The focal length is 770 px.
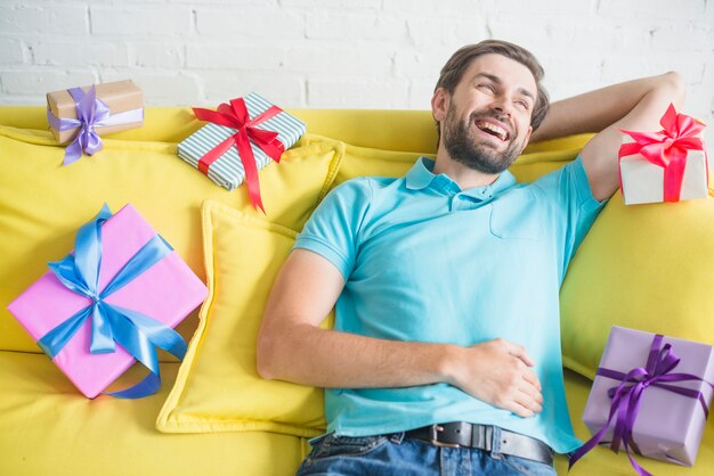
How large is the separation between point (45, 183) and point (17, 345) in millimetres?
362

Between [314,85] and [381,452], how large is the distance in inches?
51.1

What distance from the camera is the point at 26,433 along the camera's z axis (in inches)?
55.4

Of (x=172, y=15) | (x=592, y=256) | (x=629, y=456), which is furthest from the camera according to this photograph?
(x=172, y=15)

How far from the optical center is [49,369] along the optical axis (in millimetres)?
1645

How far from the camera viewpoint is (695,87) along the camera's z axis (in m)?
2.41

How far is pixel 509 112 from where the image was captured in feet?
5.40

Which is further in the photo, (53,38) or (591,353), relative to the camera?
(53,38)

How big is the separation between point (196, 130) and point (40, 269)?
0.49 m

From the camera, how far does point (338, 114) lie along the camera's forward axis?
190 centimetres

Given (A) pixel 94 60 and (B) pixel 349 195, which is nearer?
(B) pixel 349 195

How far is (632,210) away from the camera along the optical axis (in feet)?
5.03

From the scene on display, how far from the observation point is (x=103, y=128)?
1771 millimetres

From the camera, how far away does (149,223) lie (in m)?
1.67

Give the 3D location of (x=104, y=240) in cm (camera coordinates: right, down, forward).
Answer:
(-52, 1, 159)

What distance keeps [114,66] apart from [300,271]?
110 cm

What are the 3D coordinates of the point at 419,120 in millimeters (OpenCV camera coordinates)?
(153, -290, 1894)

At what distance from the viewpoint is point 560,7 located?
2281mm

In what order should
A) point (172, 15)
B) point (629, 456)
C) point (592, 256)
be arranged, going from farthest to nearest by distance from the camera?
point (172, 15) → point (592, 256) → point (629, 456)

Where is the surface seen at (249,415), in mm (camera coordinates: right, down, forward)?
(-205, 337, 1463)

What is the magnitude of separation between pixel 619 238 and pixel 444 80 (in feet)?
1.86

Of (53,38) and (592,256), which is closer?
(592,256)

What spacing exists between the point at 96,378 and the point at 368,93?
1.21m
